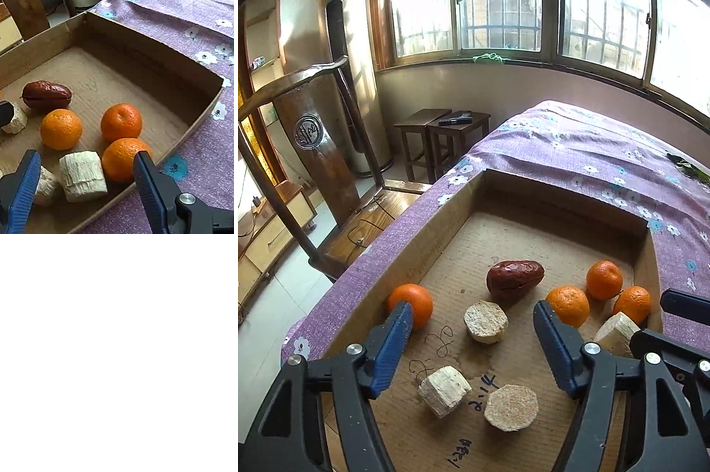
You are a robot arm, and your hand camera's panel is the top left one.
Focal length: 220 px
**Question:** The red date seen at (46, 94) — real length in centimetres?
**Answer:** 4.8 cm

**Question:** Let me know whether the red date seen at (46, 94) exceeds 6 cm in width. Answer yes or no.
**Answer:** No

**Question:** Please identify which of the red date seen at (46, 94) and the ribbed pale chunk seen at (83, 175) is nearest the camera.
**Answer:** The ribbed pale chunk

